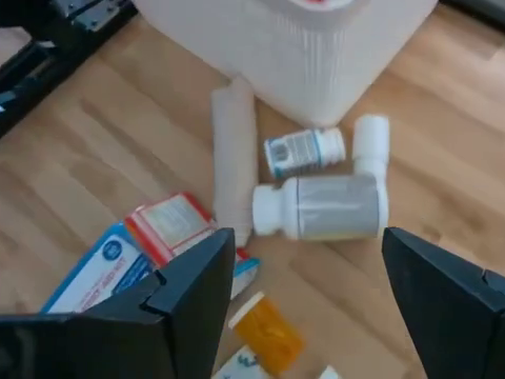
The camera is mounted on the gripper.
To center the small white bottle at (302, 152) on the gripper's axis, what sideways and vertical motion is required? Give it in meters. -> right 0.007 m / down 0.034 m
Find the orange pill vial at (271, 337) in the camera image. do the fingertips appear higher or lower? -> higher
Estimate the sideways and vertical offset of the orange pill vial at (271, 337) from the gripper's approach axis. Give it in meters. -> left 0.023 m / down 0.191 m
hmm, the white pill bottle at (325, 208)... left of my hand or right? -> right
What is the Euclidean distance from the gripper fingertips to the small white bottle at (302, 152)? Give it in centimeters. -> ~25.6 cm
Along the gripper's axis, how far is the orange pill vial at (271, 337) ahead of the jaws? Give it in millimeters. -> ~160 mm
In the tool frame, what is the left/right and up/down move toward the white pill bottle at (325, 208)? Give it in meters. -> right 0.028 m / down 0.075 m
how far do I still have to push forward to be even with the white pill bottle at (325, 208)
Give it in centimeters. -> ~20.1 cm
